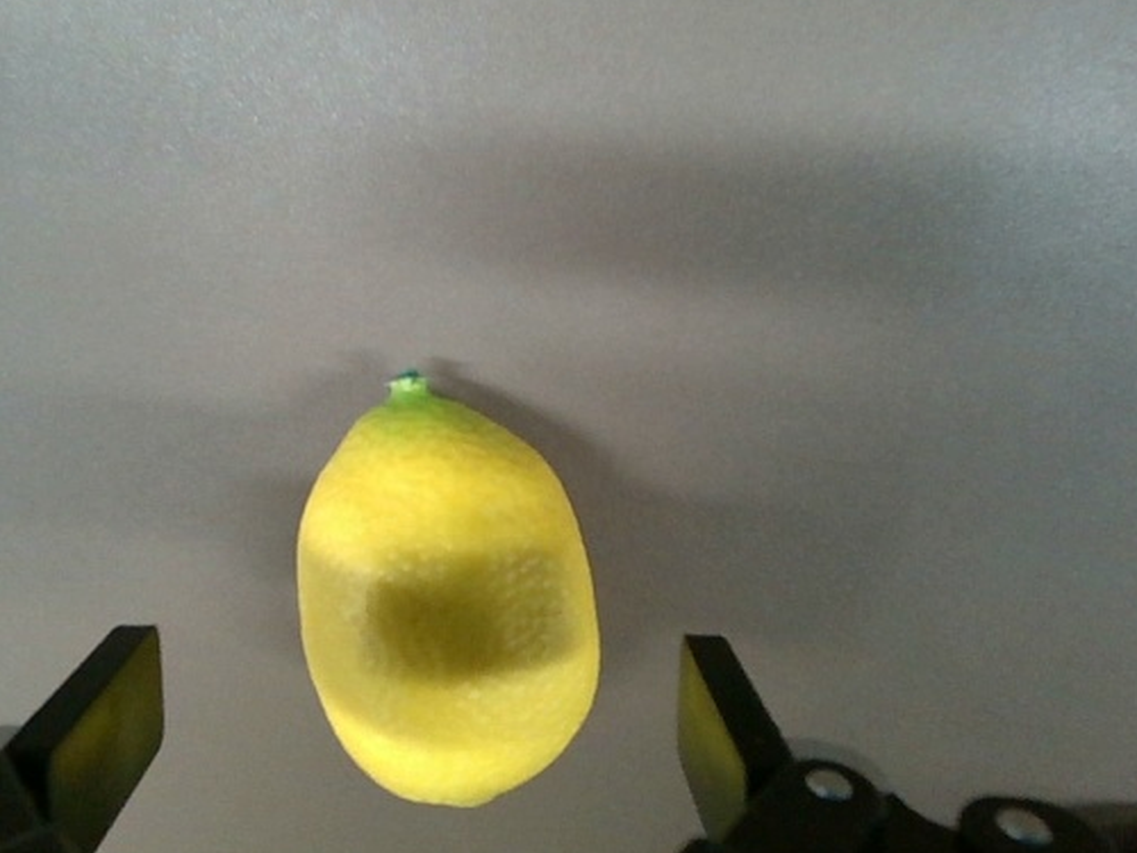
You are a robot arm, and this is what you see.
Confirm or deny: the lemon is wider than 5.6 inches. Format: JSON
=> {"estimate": false}
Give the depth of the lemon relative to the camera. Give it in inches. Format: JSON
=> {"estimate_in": 6.4}
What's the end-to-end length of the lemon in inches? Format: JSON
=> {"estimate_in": 3.6}
